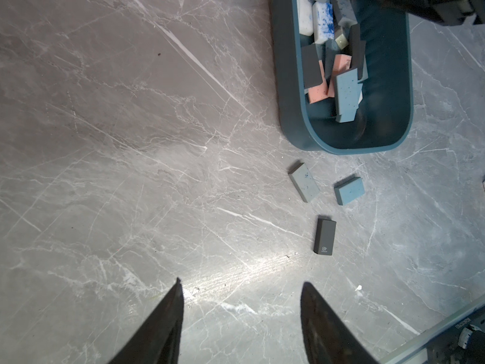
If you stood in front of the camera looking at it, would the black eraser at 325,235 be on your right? no
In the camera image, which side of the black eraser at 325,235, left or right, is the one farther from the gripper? right
